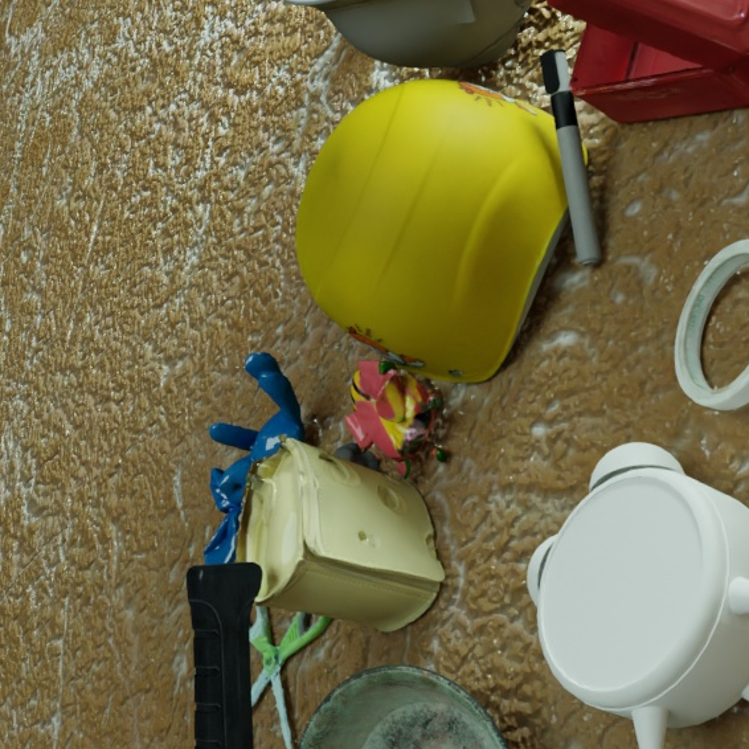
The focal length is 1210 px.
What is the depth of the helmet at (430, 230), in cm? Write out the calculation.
Opposite edges: (484, 87), (373, 347)
True size parallel to the image plane: about 19.8 cm
Size in the image = sqrt((484 - 373)^2 + (347 - 87)^2) = 283 px
Distance from the camera = focal length * true size / size in the image = 1210 * 19.8 / 283 = 84.7 cm
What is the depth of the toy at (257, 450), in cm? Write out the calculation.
Opposite edges: (293, 390), (203, 560)
True size parallel to the image plane: about 15.5 cm
Size in the image = sqrt((293 - 203)^2 + (560 - 390)^2) = 192 px
Distance from the camera = focal length * true size / size in the image = 1210 * 15.5 / 192 = 97.7 cm
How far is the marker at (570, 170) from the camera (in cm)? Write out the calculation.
Opposite edges: (552, 50), (589, 265)
True size parallel to the image plane: about 14.1 cm
Size in the image = sqrt((589 - 552)^2 + (265 - 50)^2) = 218 px
Distance from the camera = focal length * true size / size in the image = 1210 * 14.1 / 218 = 78.3 cm
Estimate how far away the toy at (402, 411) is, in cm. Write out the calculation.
Opposite edges: (404, 369), (404, 477)
True size parallel to the image plane: about 7.6 cm
Size in the image = 477 - 369 = 108 px
Distance from the camera = focal length * true size / size in the image = 1210 * 7.6 / 108 = 85.1 cm
